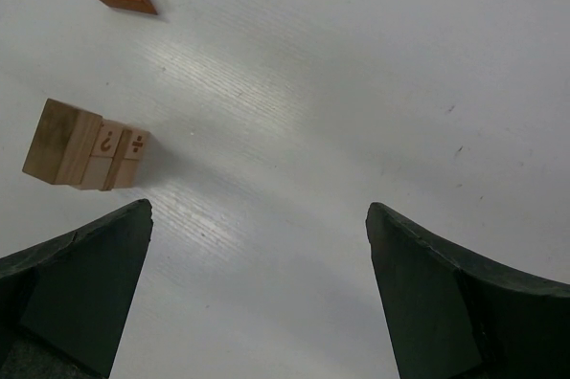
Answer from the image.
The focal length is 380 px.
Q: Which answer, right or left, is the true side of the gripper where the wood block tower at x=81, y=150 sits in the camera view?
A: left
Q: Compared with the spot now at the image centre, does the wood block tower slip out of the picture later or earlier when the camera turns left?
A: later
